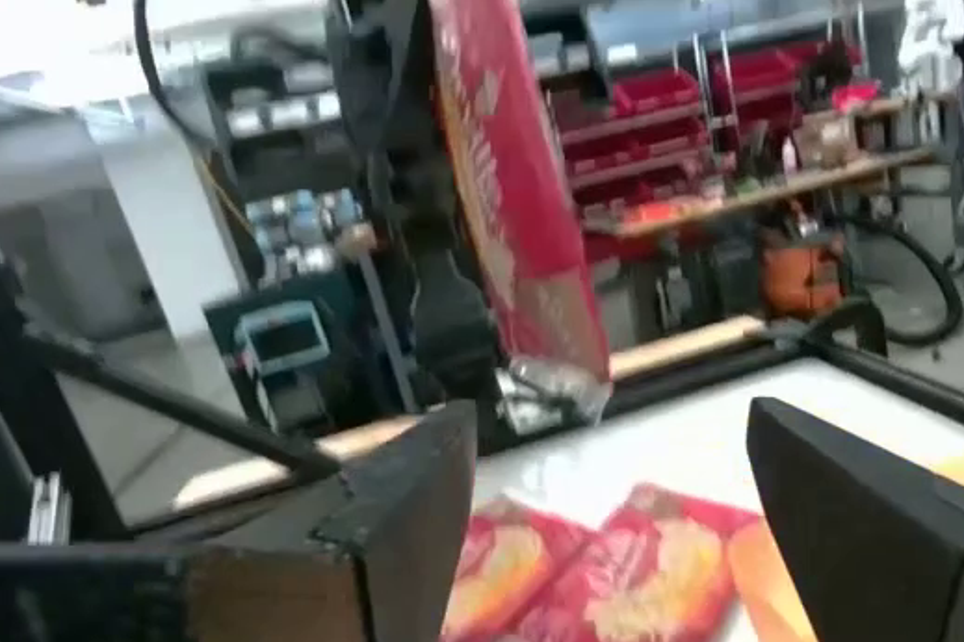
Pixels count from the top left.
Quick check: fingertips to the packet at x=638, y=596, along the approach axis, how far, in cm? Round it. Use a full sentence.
Along where the gripper points, the separation between its tips and the packet at x=638, y=596 is 17 centimeters.

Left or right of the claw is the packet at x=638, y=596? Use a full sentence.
To line up with the packet at x=638, y=596, the gripper must shift right.

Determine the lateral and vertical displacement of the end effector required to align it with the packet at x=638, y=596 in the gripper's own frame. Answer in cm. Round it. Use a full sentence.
The sideways and vertical offset from the gripper's axis to the packet at x=638, y=596 is 4 centimeters right and 22 centimeters down.

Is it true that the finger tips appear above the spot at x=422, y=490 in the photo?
Yes.

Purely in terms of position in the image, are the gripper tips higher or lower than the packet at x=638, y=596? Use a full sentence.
In the image, the gripper tips appear higher than the packet at x=638, y=596.

